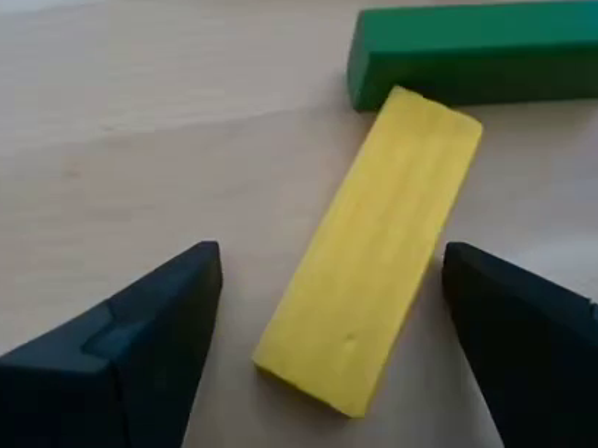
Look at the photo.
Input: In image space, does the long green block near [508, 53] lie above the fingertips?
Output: Yes.
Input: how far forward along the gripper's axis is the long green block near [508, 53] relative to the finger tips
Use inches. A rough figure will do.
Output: 1 in more.
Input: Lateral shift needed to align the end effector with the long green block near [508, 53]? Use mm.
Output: Looks like 42 mm to the right.
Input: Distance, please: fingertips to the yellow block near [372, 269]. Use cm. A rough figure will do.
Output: It measures 1 cm.
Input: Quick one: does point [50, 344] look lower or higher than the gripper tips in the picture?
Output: Point [50, 344] is lower in the picture.
